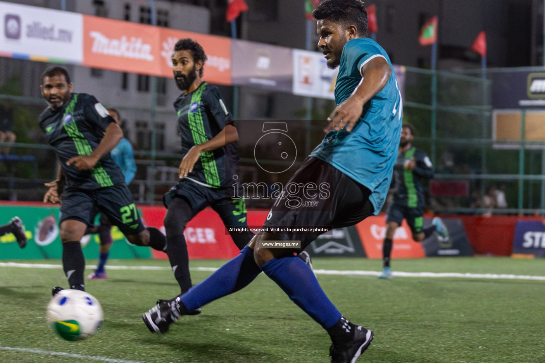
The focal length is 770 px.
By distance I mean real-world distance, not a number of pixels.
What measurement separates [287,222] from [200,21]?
165 ft

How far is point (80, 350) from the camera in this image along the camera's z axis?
4.26 metres

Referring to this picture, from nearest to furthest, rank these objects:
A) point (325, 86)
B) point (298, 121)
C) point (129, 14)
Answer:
1. point (298, 121)
2. point (325, 86)
3. point (129, 14)

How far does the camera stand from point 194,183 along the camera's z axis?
574 cm

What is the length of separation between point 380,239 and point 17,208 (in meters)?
7.68

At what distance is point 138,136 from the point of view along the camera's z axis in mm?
24117

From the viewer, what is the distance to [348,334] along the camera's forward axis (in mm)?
3675

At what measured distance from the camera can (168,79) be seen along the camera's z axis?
4354 cm

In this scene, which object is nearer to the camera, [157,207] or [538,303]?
[538,303]

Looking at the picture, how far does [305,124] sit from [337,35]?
18.5 metres

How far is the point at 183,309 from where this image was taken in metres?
3.96

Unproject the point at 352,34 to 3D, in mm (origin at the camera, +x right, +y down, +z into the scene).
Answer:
(413, -756, 3954)

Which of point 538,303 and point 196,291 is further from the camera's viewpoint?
point 538,303

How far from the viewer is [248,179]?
18.7 m

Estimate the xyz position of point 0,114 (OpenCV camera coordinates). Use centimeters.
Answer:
(-697, -171, 1980)

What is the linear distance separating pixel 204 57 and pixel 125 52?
10.7 m

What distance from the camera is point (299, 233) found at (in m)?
3.63

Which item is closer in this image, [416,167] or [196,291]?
[196,291]

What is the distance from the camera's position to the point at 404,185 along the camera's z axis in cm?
1041

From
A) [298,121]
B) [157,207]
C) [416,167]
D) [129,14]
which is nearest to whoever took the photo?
[298,121]

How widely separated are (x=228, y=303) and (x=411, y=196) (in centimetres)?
436

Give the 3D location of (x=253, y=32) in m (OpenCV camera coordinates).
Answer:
(-1.34, -10.38, 53.80)

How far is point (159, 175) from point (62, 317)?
57.2ft
